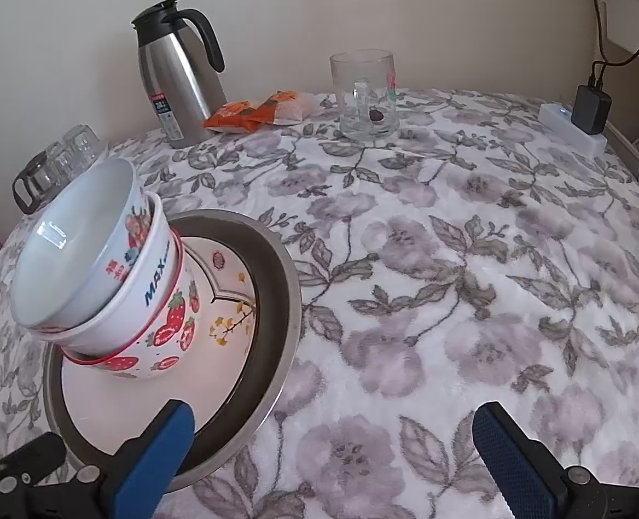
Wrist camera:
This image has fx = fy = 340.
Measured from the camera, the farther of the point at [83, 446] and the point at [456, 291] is the point at [456, 291].
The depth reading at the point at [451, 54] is 50 centimeters.
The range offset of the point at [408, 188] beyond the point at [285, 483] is 16 centimeters.
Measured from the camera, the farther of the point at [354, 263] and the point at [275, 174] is the point at [275, 174].
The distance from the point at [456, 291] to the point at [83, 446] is 30 centimeters.
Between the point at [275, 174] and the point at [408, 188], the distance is 17 centimeters.
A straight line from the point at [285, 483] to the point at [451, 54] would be 66 centimeters long.
